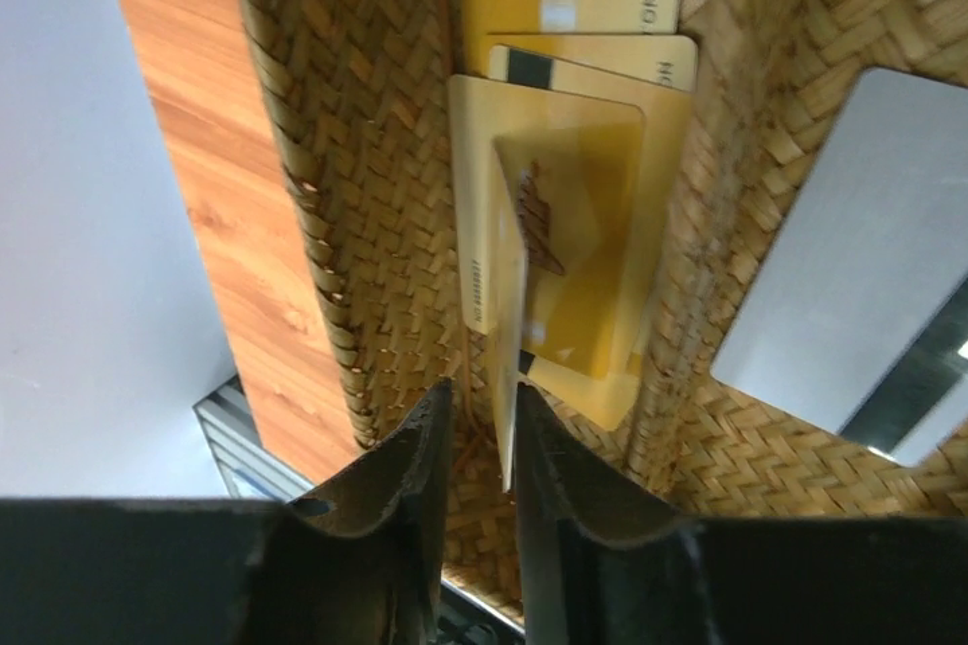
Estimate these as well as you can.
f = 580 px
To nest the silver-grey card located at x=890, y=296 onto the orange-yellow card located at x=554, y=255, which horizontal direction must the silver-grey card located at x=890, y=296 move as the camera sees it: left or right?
left
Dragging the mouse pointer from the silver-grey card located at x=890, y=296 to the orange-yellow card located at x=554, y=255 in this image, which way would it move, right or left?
left
